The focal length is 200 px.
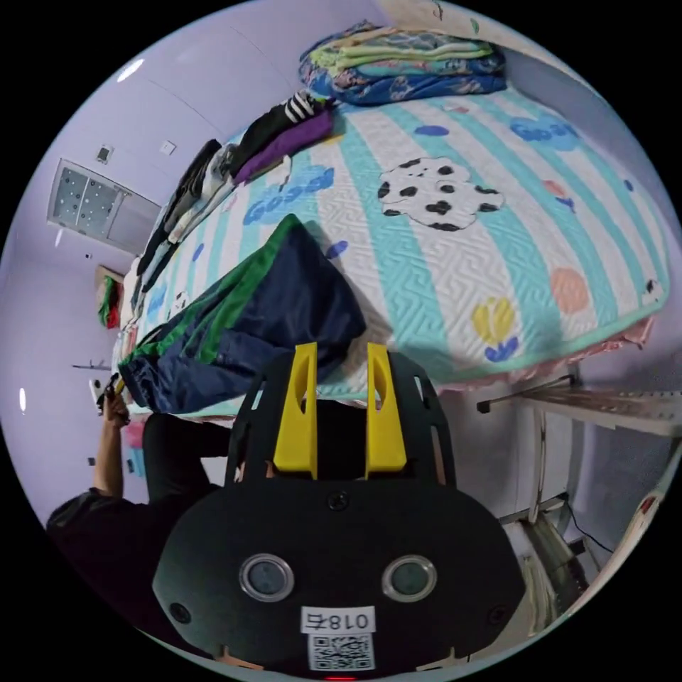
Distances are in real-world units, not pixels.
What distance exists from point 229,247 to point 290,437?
0.480m

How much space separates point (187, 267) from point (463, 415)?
1031mm

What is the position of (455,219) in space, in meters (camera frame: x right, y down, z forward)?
(0.148, -0.163, 0.201)

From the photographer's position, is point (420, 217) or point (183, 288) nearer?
point (420, 217)

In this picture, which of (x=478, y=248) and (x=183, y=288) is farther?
(x=183, y=288)

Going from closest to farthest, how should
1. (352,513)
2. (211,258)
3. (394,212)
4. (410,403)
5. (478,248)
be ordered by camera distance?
(352,513) < (410,403) < (478,248) < (394,212) < (211,258)

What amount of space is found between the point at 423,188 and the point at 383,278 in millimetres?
170

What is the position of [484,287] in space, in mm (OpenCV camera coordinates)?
(152, -64, 175)

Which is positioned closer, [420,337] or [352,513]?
[352,513]

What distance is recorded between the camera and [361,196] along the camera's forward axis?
0.271m

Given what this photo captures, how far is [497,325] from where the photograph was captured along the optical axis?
0.170m

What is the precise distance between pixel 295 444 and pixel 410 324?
0.182m

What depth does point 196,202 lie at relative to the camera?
44.0 cm

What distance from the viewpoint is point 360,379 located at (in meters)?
0.235

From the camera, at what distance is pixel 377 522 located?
1.56 inches

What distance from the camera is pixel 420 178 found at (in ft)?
0.766

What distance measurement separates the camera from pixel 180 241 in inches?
21.57

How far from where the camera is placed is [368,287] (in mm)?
236

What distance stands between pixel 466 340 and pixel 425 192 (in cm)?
22.4

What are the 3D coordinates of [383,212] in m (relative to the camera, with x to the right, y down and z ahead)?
(0.064, -0.195, 0.248)

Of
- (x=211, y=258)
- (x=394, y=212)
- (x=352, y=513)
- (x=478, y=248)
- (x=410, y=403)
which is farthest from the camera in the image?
(x=211, y=258)

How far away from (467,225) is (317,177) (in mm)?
307

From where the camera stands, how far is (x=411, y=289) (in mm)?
212
